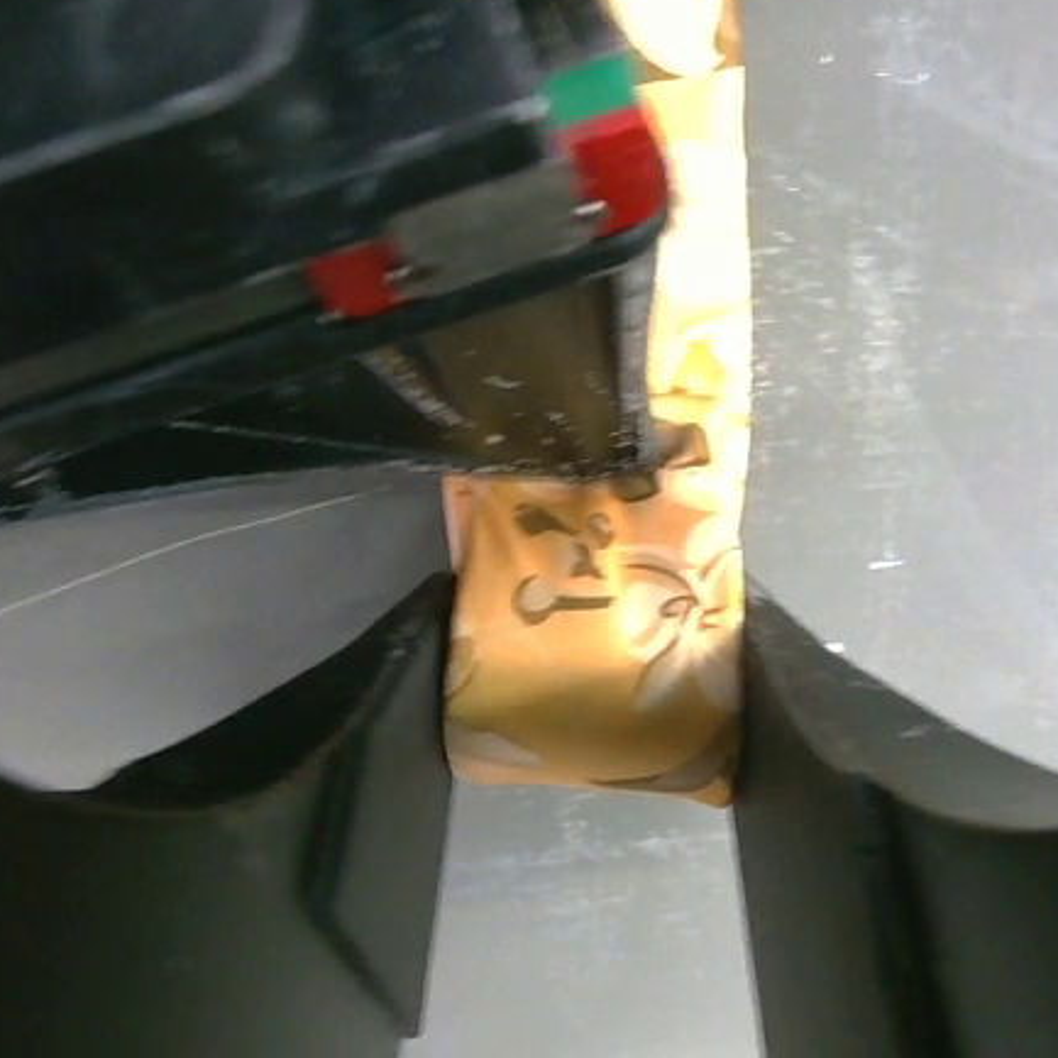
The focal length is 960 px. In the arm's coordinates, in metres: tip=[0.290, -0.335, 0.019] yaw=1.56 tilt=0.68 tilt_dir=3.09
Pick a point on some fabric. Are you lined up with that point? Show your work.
Fabric: pixel (599, 599)
Going straight down, the gripper lands at: (587, 595)
Gap right in the image ≈ 0.002 m
Gap up in the image ≈ 0.006 m
Image right, in the arm's axes = (cos(yaw), sin(yaw)) = (cos(1.56), sin(1.56)) = (0.011, 1.000)
Image up, in the arm's axes = (-sin(yaw), cos(yaw)) = (-1.000, 0.011)
Move = gap right × image right + gap up × image up = 0.002 × (0.011, 1.000) + 0.006 × (-1.000, 0.011) = (-0.006, 0.002) m
New position = tip + move = (0.290, -0.335) + (-0.006, 0.002) = (0.284, -0.333) m
Distance to move = √((-0.006)² + 0.002²) = 0.006 m
Lined up (within 0.02 m)? 0.006 < 0.02, so yes
